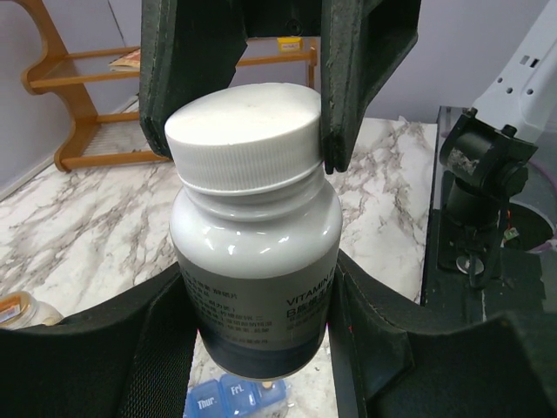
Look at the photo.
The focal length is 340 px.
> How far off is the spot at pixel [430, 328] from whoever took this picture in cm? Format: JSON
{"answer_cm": 6.3}
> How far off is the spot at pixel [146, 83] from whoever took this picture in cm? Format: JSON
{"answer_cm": 8.4}
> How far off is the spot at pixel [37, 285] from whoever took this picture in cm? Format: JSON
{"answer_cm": 45.4}
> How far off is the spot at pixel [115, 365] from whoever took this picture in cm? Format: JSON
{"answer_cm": 6.5}
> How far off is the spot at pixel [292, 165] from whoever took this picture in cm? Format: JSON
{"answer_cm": 7.2}
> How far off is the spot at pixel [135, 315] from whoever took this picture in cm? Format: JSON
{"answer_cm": 7.7}
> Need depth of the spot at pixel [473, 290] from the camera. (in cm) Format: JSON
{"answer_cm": 38.9}
